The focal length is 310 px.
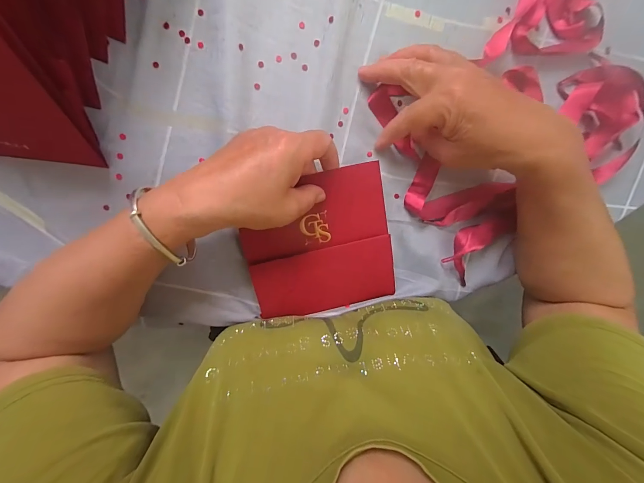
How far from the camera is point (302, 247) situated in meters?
0.30

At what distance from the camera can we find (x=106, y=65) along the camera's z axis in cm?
26.7

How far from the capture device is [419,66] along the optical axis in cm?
24.7

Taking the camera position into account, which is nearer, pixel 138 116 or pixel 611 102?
pixel 138 116

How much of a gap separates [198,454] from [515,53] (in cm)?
43.3

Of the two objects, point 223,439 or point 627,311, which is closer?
point 223,439

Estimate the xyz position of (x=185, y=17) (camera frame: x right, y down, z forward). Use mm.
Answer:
(-119, -195, 269)

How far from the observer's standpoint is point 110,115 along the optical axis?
27.4 cm

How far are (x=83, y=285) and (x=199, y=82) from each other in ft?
0.63

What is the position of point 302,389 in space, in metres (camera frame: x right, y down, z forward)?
(-0.015, 0.114, 0.239)

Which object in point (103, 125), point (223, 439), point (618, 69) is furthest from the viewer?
point (618, 69)

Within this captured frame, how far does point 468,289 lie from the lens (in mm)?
337

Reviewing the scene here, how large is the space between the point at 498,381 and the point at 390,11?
332 mm

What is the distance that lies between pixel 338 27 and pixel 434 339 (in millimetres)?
288

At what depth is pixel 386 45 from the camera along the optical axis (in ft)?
0.96

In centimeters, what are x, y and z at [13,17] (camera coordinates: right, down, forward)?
(-17.7, -12.9, 17.7)

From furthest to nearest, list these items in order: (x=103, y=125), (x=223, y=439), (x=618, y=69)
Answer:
(x=618, y=69), (x=103, y=125), (x=223, y=439)

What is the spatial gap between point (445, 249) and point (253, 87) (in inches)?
9.67

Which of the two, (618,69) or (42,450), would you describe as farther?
(618,69)

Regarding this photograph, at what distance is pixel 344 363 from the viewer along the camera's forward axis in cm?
25.6

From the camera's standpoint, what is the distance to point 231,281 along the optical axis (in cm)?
30.1

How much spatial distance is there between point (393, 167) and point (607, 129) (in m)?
0.23

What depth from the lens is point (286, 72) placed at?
28.5cm
